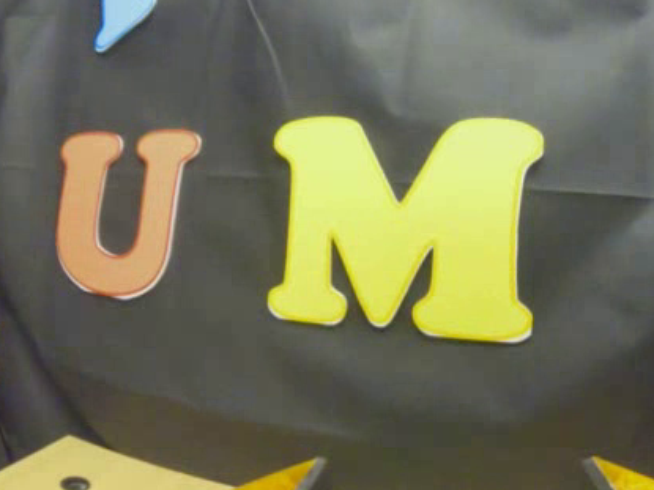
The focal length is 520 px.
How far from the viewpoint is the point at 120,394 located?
30.31 inches

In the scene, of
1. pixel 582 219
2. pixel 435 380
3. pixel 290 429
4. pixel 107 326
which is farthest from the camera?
pixel 107 326

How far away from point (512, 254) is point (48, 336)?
0.807 m

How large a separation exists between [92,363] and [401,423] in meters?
0.531

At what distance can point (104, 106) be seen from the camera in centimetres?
80.0

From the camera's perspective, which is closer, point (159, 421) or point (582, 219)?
point (582, 219)

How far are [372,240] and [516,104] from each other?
0.273 metres

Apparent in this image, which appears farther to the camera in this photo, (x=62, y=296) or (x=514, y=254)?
(x=62, y=296)

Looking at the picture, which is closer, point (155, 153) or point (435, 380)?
point (435, 380)

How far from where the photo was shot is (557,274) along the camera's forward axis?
0.558 m

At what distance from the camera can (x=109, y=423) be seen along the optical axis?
2.616 ft

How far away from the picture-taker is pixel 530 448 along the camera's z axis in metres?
0.587

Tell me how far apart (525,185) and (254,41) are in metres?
0.474

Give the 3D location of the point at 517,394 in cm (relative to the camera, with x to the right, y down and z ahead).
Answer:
(23.1, 21.7, 57.6)

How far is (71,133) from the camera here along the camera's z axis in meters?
0.822

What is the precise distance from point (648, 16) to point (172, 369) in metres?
0.917

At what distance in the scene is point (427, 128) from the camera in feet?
2.073

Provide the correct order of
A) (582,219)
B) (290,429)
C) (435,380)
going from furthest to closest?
(290,429), (435,380), (582,219)

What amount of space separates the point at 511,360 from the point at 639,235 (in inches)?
9.34

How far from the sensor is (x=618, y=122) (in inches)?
21.42

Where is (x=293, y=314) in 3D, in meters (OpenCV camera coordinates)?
(-0.047, 0.104, 0.675)

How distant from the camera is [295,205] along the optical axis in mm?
682

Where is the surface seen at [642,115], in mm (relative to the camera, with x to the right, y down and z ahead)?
(392, -194, 534)
